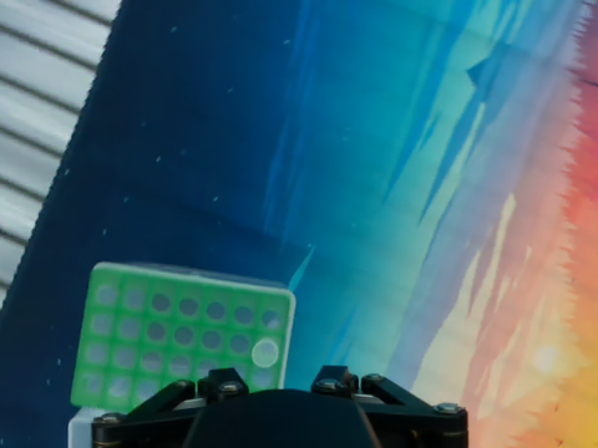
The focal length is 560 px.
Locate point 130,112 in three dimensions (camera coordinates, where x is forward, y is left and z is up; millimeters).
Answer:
(477, 144, 95)

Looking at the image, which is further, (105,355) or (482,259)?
(482,259)

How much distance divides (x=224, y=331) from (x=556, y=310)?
0.293 meters

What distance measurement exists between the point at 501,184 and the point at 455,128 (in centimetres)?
6.1

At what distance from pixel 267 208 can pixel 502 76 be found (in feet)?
0.747

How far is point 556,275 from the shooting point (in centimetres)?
47.8

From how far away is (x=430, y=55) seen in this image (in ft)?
1.586

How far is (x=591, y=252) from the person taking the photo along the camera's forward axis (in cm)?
47.9

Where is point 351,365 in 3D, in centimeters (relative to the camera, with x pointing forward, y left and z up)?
(47.3, -4.4, -11.9)

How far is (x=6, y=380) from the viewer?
1.530ft

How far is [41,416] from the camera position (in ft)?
1.529

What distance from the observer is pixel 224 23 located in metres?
0.481

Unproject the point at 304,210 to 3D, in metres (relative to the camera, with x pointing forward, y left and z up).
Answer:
(0.477, -0.005, 0.011)

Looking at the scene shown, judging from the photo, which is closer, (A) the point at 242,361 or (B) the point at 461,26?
(A) the point at 242,361

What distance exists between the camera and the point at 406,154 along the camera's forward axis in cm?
48.0

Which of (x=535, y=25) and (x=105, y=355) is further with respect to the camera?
(x=535, y=25)

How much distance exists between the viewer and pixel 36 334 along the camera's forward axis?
0.469m

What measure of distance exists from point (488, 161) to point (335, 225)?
0.140m

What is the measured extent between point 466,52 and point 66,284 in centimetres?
39.0

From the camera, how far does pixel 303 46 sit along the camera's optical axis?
48.2cm

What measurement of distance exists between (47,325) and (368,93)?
33.4 centimetres
